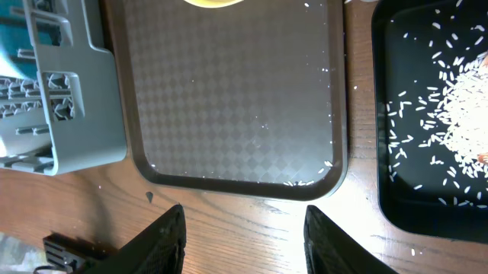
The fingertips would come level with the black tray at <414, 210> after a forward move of 9.9 centimetres.
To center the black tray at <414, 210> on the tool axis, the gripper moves 15.2 centimetres to the right and 7.9 centimetres down.
